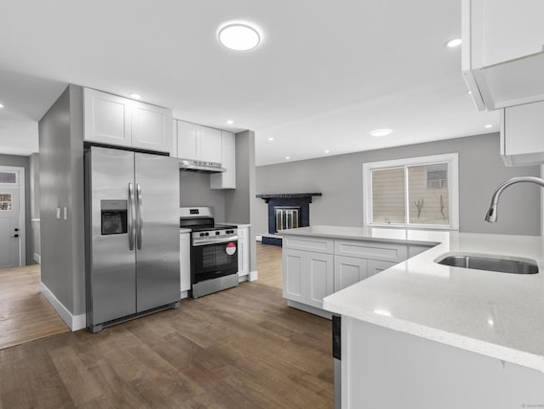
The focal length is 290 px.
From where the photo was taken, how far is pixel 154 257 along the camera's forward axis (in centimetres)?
315

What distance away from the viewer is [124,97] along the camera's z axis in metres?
3.08

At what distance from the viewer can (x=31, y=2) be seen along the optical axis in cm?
166

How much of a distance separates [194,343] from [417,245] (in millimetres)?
2027

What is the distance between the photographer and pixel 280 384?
1.92 metres

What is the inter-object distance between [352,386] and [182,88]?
9.52 ft

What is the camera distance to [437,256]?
5.29 feet

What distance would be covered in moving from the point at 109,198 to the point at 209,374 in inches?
73.8

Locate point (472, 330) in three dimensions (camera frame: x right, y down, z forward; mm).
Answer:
(476, 300, 700)

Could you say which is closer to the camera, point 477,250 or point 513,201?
point 477,250

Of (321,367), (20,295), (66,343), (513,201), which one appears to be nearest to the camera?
(321,367)

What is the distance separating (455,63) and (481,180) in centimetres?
340

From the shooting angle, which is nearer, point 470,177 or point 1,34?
point 1,34

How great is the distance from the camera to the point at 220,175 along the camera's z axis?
179 inches

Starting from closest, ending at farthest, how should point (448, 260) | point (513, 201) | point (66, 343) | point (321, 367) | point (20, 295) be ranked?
point (448, 260), point (321, 367), point (66, 343), point (20, 295), point (513, 201)

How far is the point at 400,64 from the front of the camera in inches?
99.0

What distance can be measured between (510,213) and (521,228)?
0.94 ft

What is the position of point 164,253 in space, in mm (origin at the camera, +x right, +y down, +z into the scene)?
(-1216, 551, 3252)

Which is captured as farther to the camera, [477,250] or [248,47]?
[248,47]

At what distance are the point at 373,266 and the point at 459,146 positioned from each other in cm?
403

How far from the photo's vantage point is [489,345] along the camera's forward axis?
0.64 meters

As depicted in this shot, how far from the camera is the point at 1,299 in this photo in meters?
3.67

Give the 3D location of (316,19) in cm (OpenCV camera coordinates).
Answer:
(29, -120, 189)
